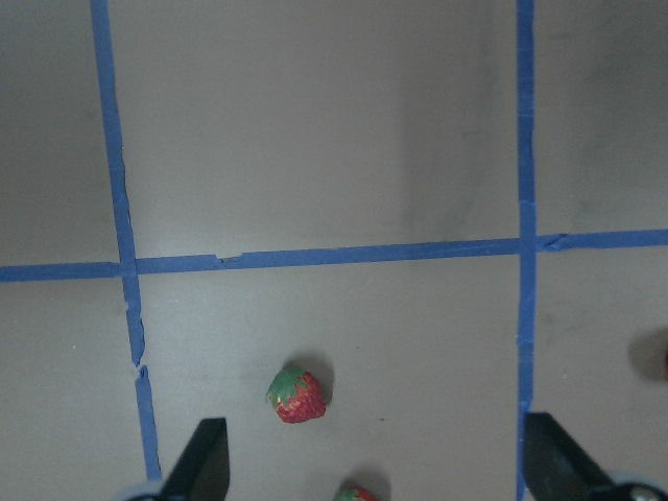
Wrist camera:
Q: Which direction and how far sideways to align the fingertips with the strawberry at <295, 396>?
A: The lateral move that lines the hand up with the strawberry at <295, 396> is 0.036 metres left.
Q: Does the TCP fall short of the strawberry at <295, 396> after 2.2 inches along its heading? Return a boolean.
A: true
